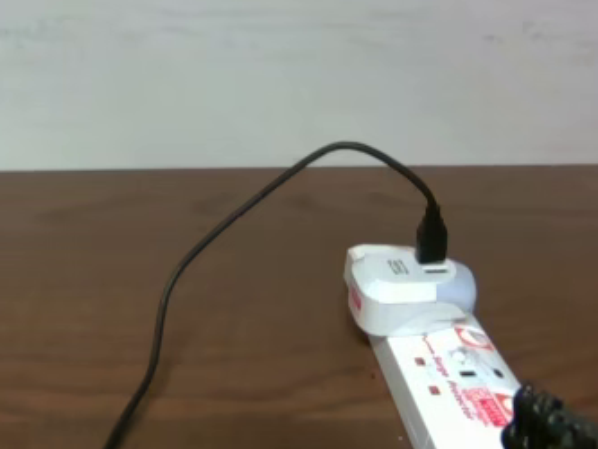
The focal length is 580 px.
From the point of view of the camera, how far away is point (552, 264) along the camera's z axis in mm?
498

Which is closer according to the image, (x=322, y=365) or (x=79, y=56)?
(x=322, y=365)

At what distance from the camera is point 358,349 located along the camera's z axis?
1.265 ft

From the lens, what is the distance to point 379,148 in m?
0.650

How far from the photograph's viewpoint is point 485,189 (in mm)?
622

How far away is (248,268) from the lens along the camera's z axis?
1.510ft

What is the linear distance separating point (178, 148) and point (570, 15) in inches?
15.79

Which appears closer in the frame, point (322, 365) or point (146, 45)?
point (322, 365)

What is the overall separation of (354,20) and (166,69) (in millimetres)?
188

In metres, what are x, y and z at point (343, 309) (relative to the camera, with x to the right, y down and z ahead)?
(0.030, 0.061, 0.422)

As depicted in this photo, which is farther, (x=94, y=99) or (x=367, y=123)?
(x=367, y=123)

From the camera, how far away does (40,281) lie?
1.382 ft

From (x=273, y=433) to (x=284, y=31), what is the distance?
398mm

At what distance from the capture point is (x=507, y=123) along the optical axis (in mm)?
660

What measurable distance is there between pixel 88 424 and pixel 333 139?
416mm

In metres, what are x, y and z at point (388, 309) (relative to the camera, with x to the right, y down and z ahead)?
(0.051, 0.050, 0.350)

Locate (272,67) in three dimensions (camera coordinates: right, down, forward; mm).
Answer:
(-29, -156, 591)

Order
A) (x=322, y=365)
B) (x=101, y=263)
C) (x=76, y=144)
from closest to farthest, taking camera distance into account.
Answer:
1. (x=322, y=365)
2. (x=101, y=263)
3. (x=76, y=144)

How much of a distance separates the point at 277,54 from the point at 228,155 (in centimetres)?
11.4

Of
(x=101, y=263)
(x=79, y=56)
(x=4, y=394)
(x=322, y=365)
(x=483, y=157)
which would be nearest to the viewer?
(x=4, y=394)

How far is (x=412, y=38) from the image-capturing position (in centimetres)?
60.0

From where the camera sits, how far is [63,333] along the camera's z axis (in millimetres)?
371

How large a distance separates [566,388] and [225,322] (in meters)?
0.212
